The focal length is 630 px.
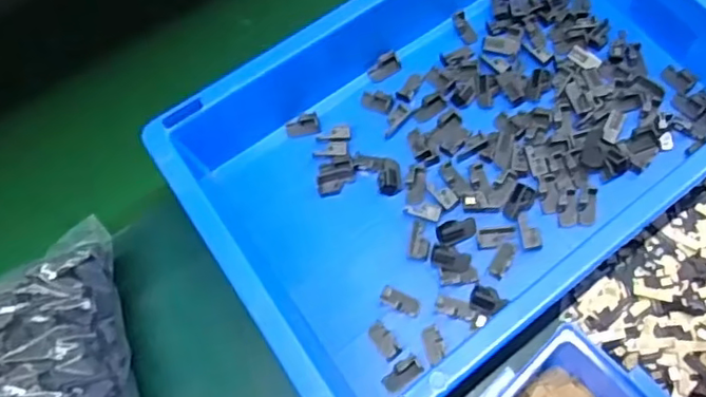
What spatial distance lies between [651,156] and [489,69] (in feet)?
0.379

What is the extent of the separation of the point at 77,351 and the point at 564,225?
0.856ft

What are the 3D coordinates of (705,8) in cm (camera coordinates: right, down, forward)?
(20.4, -10.9, 32.8)

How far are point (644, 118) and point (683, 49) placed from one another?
0.053 m

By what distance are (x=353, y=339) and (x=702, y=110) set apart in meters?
0.246

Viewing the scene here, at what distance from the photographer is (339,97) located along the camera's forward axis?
0.403 metres

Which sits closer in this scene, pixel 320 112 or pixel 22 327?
pixel 22 327

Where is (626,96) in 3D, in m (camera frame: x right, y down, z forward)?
(0.170, -0.063, 0.364)

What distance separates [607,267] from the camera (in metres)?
0.346

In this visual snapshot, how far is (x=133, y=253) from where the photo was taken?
0.397m

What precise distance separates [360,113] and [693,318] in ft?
0.751

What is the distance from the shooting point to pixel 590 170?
1.158ft

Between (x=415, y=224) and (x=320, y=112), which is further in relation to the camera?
(x=320, y=112)

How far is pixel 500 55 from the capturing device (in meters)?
0.393

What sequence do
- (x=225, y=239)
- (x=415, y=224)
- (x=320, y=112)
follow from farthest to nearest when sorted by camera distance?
(x=320, y=112) → (x=415, y=224) → (x=225, y=239)

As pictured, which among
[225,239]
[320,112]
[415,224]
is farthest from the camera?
[320,112]

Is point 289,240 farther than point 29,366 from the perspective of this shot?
Yes

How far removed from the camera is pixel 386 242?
1.187 ft

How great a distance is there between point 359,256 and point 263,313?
0.242 ft

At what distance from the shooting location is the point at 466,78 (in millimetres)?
389

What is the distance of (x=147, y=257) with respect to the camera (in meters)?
0.396

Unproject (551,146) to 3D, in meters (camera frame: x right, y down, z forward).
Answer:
(0.121, -0.032, 0.364)

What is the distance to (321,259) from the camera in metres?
0.366
